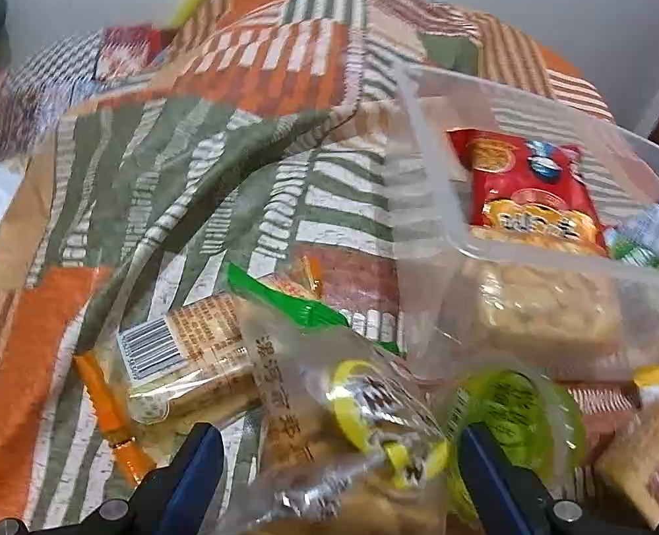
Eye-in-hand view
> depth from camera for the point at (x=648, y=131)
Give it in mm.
1695 mm
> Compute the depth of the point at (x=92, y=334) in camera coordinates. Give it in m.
0.149 m
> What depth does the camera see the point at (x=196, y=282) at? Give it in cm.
17.3 cm
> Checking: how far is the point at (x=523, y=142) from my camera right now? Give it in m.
0.205 m
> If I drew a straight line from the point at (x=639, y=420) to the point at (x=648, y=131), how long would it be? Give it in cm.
248.6 cm
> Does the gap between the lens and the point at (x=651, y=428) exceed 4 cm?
yes
